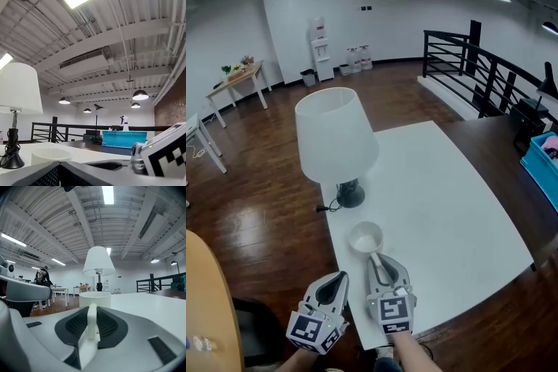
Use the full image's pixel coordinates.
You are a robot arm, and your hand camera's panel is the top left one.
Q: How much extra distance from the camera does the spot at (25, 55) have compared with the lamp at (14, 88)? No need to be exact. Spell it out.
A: two hundred eight centimetres
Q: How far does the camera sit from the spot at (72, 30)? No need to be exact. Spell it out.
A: one hundred ninety centimetres
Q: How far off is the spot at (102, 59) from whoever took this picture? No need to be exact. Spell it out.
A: two hundred forty-seven centimetres
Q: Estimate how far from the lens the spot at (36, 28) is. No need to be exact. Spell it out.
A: one hundred sixty-eight centimetres
